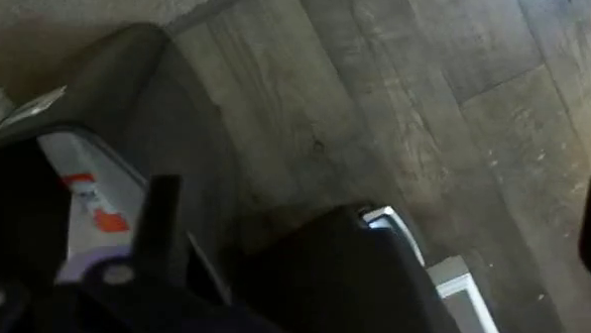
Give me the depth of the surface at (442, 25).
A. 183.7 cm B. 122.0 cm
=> B
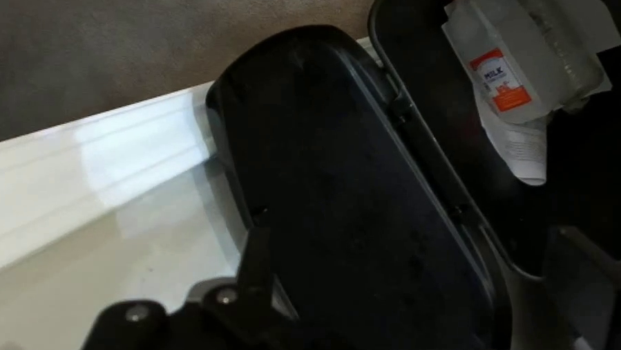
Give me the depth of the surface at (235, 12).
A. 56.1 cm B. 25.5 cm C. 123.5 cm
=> C
